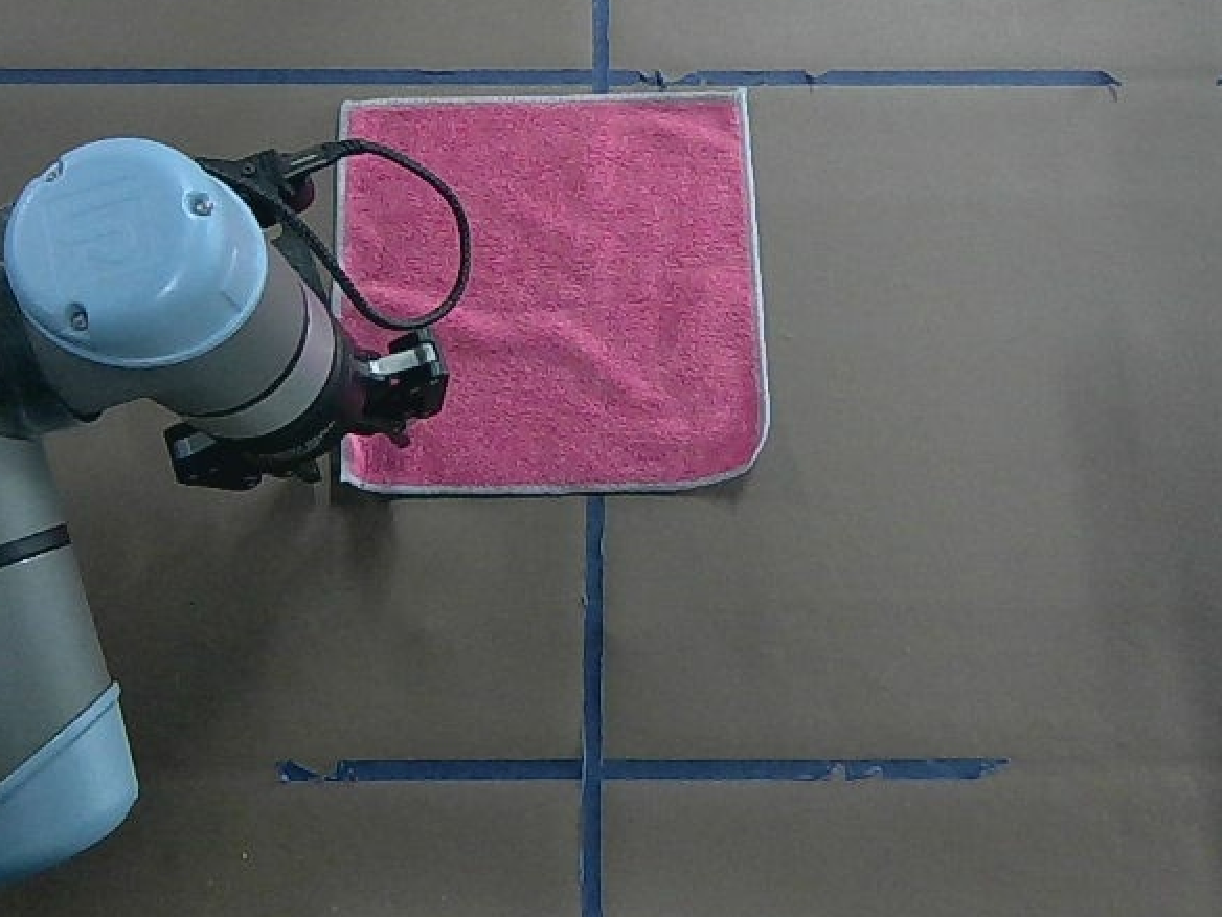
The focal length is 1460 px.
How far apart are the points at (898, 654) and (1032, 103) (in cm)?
34.1
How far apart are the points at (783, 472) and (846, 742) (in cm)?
14.5
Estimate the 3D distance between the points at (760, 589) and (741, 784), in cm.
10.0
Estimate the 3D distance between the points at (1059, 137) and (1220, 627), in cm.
29.5
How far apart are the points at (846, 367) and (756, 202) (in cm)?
11.3
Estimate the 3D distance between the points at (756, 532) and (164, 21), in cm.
47.6
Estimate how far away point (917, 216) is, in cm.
86.4
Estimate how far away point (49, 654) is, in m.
0.51
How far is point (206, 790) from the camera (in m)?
0.75
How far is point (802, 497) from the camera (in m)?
0.81
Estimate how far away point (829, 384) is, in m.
0.83
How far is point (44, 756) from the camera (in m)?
0.50
